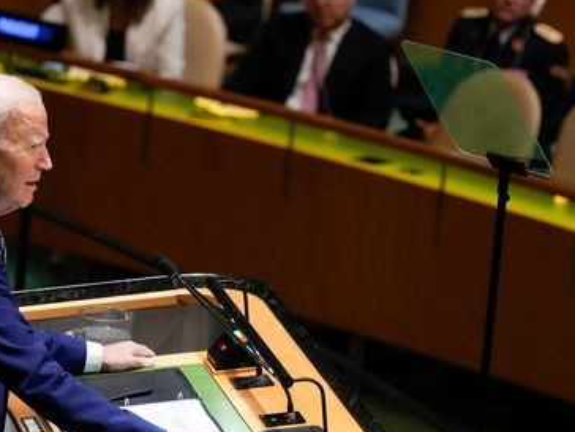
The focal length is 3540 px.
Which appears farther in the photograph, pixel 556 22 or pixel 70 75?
pixel 556 22

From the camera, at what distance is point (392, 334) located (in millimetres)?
10725

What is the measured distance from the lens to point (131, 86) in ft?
39.3

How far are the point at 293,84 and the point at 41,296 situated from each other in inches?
242

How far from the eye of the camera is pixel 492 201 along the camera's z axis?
10.3 metres

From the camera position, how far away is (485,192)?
1046 cm

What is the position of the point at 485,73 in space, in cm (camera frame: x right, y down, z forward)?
(34, -24, 608)

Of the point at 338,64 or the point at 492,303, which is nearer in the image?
the point at 492,303

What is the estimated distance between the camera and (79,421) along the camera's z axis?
5.02m

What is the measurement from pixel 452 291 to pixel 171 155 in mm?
1446

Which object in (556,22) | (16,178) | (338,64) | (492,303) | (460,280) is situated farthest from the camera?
(556,22)

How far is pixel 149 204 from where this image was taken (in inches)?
460

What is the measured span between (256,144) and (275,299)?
14.5 ft

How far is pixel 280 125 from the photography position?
1132cm

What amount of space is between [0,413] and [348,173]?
5597 mm

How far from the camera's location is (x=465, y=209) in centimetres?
1040

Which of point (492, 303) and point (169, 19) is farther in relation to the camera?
point (169, 19)

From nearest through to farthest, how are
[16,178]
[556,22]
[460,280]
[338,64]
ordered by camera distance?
[16,178]
[460,280]
[338,64]
[556,22]

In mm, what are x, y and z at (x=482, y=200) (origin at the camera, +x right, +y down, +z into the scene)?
(572, -46, 10363)

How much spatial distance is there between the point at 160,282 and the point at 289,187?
4326 millimetres

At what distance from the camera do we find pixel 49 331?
6024 millimetres

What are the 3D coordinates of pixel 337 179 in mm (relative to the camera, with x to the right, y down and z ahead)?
(153, -111, 10843)

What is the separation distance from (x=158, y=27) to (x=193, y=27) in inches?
15.1
